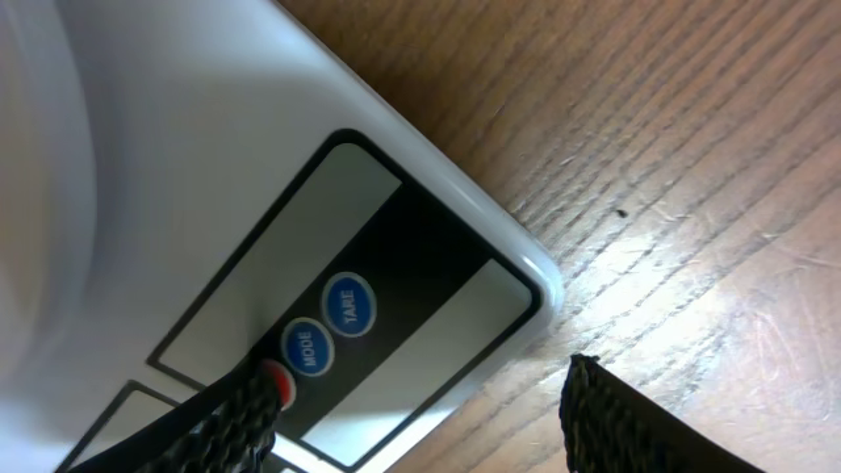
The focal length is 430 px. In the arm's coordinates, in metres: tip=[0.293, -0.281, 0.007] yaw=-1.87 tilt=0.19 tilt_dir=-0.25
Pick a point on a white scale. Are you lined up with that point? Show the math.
White scale: pixel (234, 208)
Spot straight below the gripper: (419, 385)
Gap right in the picture ≈ -0.035 m
Gap up in the picture ≈ 0.042 m
Picture right, in the arm's axes = (cos(yaw), sin(yaw)) = (cos(-1.87), sin(-1.87)) = (-0.295, -0.956)
Picture up, in the arm's axes = (-sin(yaw), cos(yaw)) = (0.956, -0.295)
Move = gap right · picture right + gap up · picture up = -0.035 · (-0.295, -0.956) + 0.042 · (0.956, -0.295) = (0.050, 0.021) m
Goal = tip + move = (0.293, -0.281) + (0.050, 0.021) = (0.343, -0.260) m
Length of the move = √(0.050² + 0.021²) = 0.054 m
Lined up (within 0.02 m)? 0.054 ≥ 0.02, so no
